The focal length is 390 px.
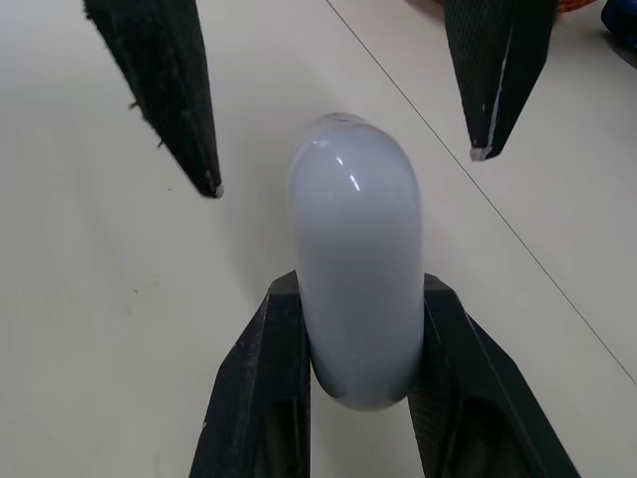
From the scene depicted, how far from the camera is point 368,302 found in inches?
2.44

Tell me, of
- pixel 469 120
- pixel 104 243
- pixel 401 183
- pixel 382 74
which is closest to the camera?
pixel 401 183

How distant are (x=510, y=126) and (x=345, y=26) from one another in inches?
12.70

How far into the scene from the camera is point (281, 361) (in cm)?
6.2

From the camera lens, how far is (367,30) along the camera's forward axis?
1.166 ft

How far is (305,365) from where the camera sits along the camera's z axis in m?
0.063

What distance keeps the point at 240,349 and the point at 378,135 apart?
4.4 centimetres

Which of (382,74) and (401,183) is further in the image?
(382,74)

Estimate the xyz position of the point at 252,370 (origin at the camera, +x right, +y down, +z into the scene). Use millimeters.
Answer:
(-11, 21, 61)

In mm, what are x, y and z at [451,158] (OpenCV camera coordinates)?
(93, -58, 277)

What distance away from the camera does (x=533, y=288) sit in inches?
8.96

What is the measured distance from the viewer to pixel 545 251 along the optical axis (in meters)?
0.247

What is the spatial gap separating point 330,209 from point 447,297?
0.031 meters

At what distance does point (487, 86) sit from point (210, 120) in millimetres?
57

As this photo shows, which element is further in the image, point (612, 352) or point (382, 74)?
point (382, 74)

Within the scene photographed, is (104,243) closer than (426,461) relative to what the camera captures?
No

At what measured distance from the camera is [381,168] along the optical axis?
0.062 m

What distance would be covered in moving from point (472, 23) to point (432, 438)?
81 millimetres

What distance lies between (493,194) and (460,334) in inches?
8.91

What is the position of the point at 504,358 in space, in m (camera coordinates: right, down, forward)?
(0.030, 0.019, 0.063)

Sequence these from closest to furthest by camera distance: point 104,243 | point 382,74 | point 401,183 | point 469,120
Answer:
point 401,183
point 469,120
point 104,243
point 382,74

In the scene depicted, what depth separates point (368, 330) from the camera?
0.208ft

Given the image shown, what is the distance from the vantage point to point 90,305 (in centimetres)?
17.1
